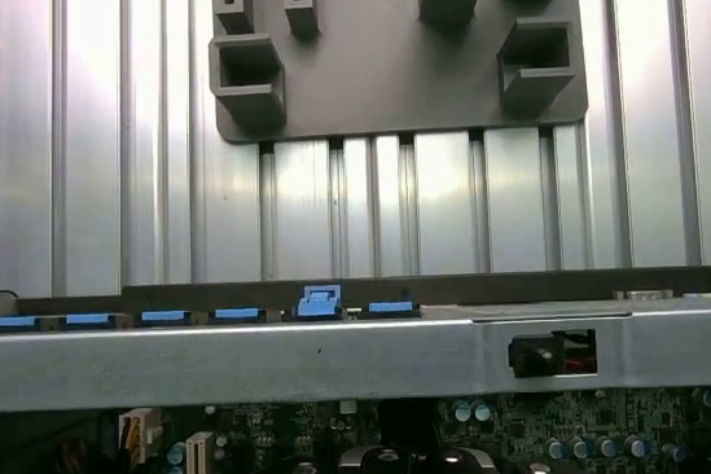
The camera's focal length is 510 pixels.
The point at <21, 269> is 0cm above the tabletop.
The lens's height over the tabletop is 28cm.
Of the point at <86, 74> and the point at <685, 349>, the point at <685, 349> is higher.
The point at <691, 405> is 2cm above the tabletop.
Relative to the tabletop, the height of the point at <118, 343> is 17cm.
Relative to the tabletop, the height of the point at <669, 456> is 2cm.
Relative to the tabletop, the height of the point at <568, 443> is 2cm.
